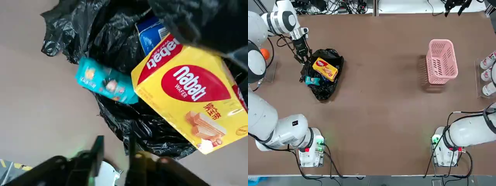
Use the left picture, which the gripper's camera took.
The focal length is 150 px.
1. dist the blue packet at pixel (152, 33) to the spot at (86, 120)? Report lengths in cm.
28.9 centimeters.
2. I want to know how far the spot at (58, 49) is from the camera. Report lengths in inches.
10.3 inches.
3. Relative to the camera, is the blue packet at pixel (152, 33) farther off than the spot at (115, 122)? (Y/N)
N.
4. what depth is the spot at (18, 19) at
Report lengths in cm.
24.4 centimeters.
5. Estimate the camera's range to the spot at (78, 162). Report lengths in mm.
101 millimeters.
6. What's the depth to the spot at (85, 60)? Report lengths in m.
0.226 meters.
